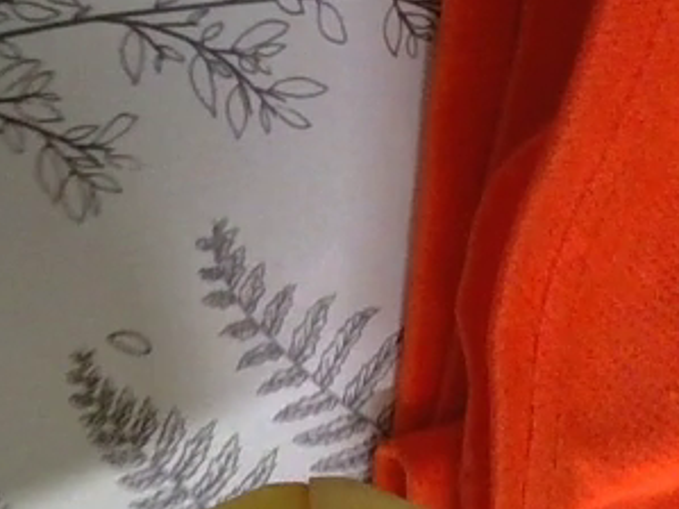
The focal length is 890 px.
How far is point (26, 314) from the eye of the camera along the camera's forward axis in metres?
0.088

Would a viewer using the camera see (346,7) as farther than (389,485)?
No

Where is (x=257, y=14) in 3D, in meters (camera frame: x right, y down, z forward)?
(-0.008, -0.024, 0.088)

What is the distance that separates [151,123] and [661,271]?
70mm

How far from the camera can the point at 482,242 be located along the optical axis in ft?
0.344

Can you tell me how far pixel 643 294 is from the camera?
118mm

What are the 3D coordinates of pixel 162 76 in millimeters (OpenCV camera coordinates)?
(-18, -18, 86)

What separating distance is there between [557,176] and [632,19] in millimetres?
19

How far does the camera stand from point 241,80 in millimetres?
90

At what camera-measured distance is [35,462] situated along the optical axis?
96 mm

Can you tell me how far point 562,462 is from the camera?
0.117 metres

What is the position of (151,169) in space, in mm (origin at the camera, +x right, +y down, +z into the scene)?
(-19, -9, 89)

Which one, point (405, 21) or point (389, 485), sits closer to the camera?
point (405, 21)

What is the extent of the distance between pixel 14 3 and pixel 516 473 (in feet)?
0.265

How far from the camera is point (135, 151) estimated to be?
8.7 centimetres

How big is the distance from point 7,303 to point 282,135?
0.033 meters

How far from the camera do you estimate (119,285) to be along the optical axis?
0.092 meters

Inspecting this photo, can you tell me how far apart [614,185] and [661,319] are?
0.076 ft

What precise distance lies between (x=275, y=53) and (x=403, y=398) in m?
0.051

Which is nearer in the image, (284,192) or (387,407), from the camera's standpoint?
(284,192)

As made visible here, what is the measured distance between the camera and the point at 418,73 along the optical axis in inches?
3.95
